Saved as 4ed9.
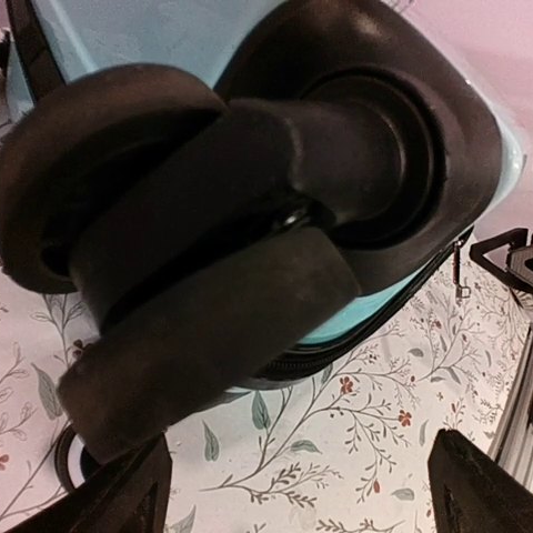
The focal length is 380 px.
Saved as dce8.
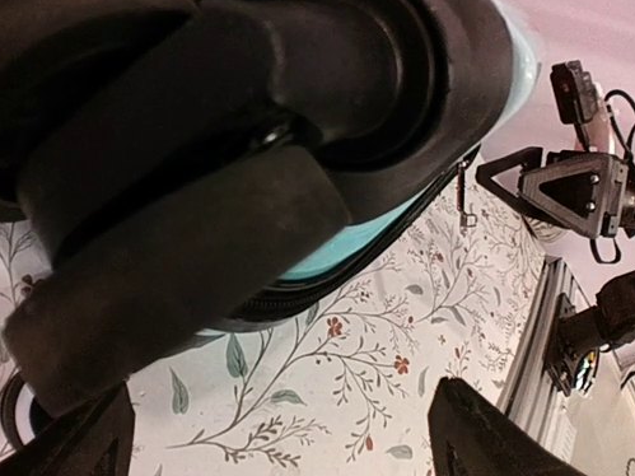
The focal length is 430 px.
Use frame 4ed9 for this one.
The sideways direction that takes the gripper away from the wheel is right.
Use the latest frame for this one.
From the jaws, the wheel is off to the left as seen in the photo.
